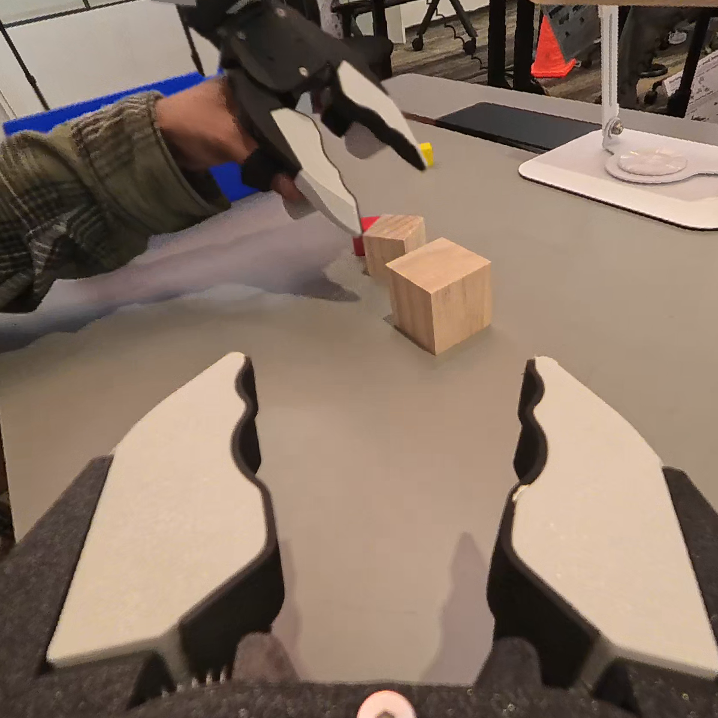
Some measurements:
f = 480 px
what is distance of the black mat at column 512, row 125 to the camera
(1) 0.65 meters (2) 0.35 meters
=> 1
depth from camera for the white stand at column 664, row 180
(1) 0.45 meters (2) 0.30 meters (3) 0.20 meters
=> 1
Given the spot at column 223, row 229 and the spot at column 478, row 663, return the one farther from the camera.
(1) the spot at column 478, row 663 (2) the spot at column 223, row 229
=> 2
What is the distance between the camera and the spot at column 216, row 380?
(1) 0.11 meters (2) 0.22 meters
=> 1
